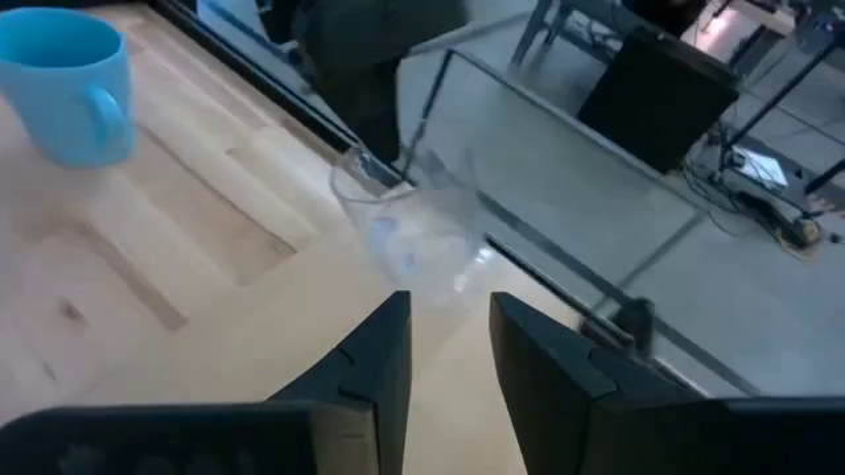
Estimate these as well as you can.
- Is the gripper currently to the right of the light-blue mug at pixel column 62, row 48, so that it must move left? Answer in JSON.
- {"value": true}
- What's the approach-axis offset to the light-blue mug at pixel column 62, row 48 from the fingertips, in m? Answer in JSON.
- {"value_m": 0.290}
